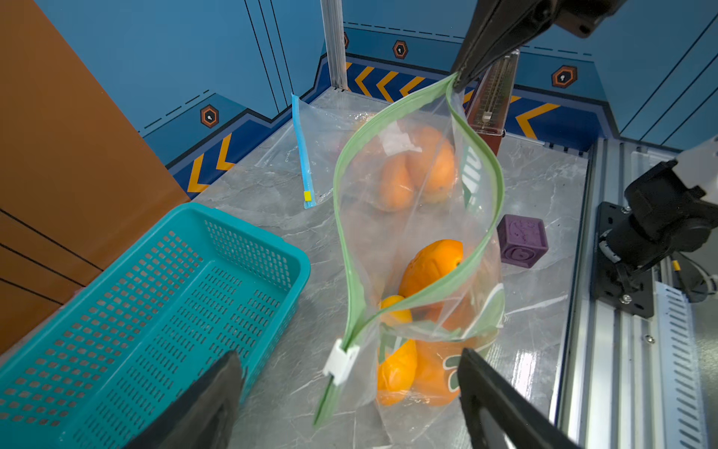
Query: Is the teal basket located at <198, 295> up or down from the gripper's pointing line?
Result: down
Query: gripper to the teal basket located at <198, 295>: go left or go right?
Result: left
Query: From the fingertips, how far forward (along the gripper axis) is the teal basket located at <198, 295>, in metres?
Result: roughly 0.263 metres
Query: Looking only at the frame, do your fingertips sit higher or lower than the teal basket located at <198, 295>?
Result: lower
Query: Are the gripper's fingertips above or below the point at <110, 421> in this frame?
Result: above
